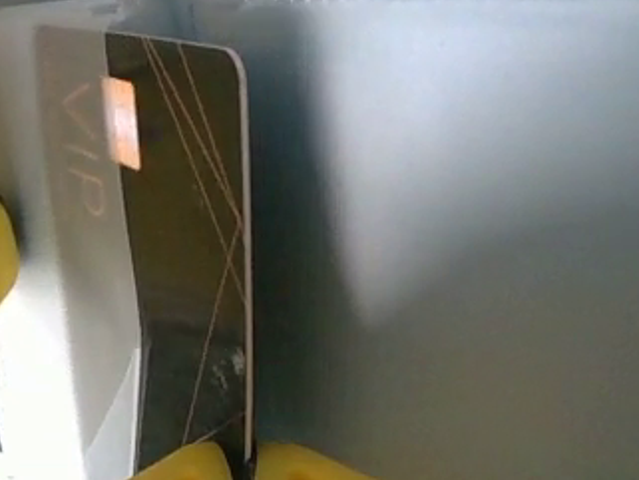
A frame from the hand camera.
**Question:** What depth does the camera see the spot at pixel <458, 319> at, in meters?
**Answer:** The spot at pixel <458, 319> sits about 0.090 m away.

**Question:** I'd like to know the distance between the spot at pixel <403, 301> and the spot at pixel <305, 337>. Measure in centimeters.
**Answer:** Looks like 1.7 cm.

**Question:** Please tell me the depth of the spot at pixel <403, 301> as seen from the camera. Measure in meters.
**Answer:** Roughly 0.094 m from the viewpoint.

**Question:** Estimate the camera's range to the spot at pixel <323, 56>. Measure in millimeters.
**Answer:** Approximately 90 mm.

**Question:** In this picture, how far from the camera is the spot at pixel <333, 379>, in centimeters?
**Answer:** Around 10.4 cm.

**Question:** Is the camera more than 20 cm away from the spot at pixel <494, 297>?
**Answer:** Nope.

